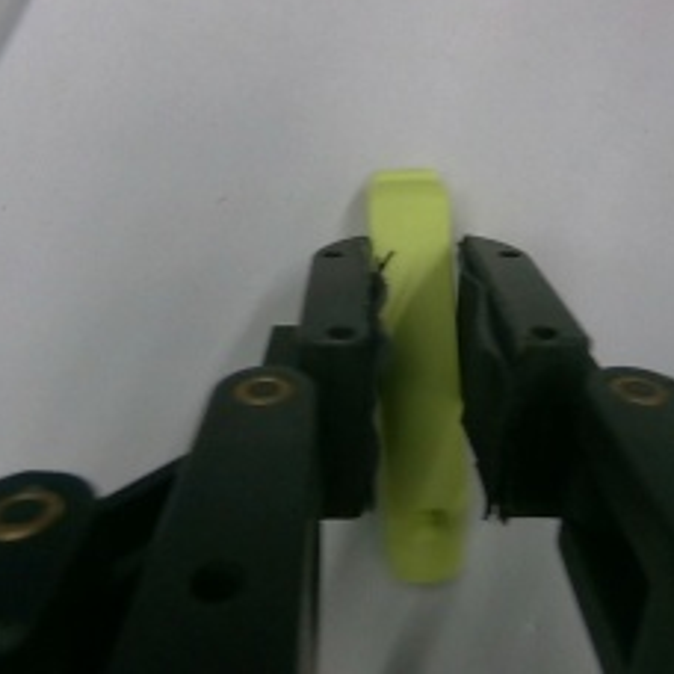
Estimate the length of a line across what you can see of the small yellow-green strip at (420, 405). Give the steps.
Physical size ≈ 6.6 cm
Edge pixels: (411, 169), (428, 585)
Size in the image = √((428 - 411)² + (585 - 169)²) = 416 px
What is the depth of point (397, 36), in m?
0.12
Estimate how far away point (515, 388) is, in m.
0.07
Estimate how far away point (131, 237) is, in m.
0.11
